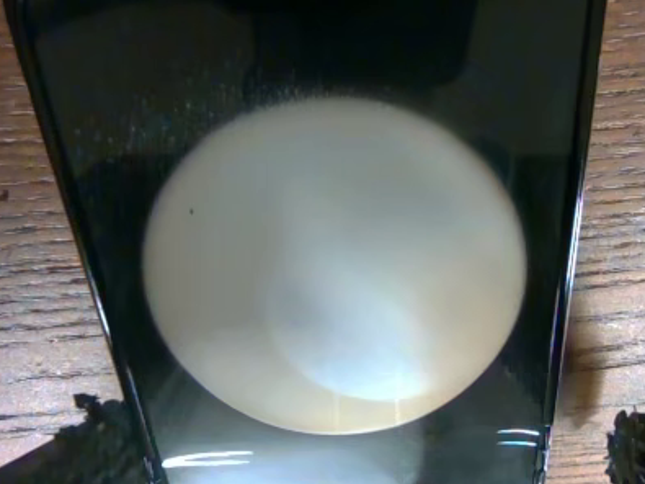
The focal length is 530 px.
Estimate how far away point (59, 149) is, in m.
0.071
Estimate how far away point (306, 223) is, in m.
0.075
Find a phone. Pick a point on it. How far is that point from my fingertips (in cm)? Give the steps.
Where the fingertips would meet: pixel (388, 437), depth ≈ 9.5 cm
Phone: pixel (177, 44), depth ≈ 6.6 cm
Forward = object depth - fingertip depth = 6.6 - 9.5 = -2.9 cm
Right of the fingertips ≈ -2.6 cm
Down from the fingertips ≈ -5.9 cm
Straight-line distance = sqrt(forward^2 + right^2 + down^2) = sqrt((-2.9)^2 + (-2.6)^2 + (-5.9)^2) = 7.1 cm
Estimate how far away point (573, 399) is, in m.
0.098
